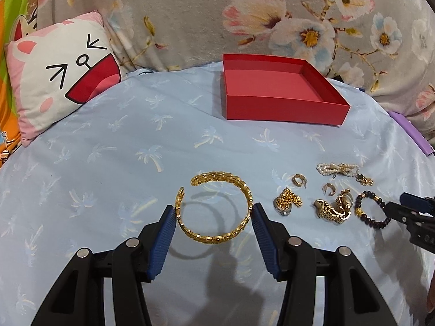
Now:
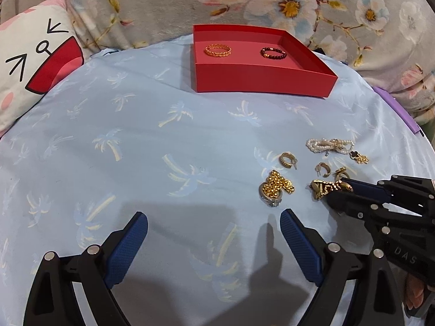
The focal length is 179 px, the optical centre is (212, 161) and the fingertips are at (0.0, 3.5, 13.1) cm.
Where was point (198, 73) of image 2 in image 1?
[229, 103]
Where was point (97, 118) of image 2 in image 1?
[138, 134]
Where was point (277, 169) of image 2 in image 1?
[290, 187]
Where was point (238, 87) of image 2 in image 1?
[262, 116]
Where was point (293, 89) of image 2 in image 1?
[310, 119]
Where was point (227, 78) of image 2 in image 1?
[253, 109]
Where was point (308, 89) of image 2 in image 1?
[323, 118]
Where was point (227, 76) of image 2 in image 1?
[253, 107]
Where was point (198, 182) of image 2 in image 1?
[225, 193]
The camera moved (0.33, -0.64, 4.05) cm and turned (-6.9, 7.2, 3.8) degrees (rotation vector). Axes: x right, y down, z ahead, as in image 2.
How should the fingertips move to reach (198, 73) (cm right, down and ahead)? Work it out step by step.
Match in image 1: (229, 103)
Lens distortion: small
Corrected for the turn = (229, 103) rotated by (6.9, -7.2, -3.8) degrees = (202, 78)
Disparity in y = 78 - 73 = 5 px, too small to triangulate
Depth ≈ 22.1 cm
Right of the camera ≈ -1.9 cm
Down from the camera ≈ -11.9 cm
Offset = (right, down, depth) - fingertips = (-1.9, -11.9, 22.1) - (0.0, 3.5, 13.1) = (-1.9, -15.4, 9.0) cm
Would closing now pinch that exact spot? no
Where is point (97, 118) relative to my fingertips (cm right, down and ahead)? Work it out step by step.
Match in image 1: (138, 134)
Lens distortion: too large to triangulate
Depth ≈ 20.1 cm
Right of the camera ≈ -15.7 cm
Down from the camera ≈ -5.9 cm
Offset = (right, down, depth) - fingertips = (-15.7, -5.9, 20.1) - (0.0, 3.5, 13.1) = (-15.7, -9.4, 7.0) cm
Would closing now pinch that exact spot? no
